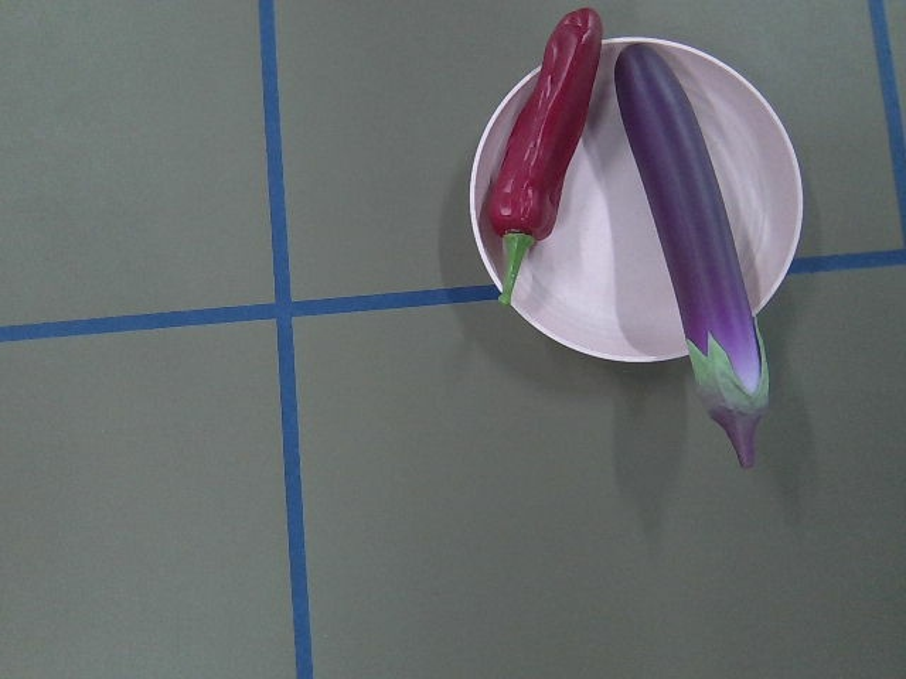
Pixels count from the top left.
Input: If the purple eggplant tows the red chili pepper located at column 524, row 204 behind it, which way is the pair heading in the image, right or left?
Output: right
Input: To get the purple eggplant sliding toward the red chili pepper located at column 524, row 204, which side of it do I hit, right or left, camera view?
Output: right
